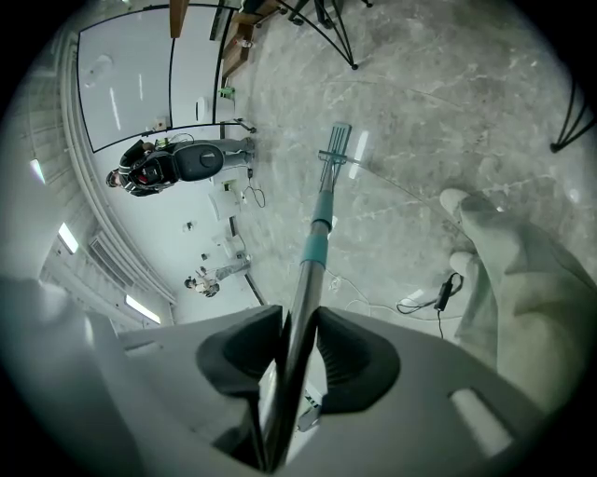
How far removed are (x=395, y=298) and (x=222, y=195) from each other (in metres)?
2.877

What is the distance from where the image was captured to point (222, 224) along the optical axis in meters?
3.216

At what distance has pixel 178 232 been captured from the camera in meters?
2.629

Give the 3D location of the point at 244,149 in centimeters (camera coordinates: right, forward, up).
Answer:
(-61.2, 135.4, 98.0)

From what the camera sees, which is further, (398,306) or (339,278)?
(339,278)

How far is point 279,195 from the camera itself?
1.261m

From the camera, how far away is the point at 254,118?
3.832ft

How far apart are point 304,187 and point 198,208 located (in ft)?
9.225

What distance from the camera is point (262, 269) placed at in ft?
8.494

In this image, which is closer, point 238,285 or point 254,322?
point 254,322

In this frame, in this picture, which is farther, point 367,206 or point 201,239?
point 201,239

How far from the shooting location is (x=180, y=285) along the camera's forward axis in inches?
132.55

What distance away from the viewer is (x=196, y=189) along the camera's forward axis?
7.895ft

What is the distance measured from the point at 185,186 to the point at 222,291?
10.086ft

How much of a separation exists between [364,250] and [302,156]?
0.717 m

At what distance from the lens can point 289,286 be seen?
178.4 cm

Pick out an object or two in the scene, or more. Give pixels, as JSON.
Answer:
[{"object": "metal pole", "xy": [304, 288]}]

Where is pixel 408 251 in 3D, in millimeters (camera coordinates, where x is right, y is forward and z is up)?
(492, 549, -61)
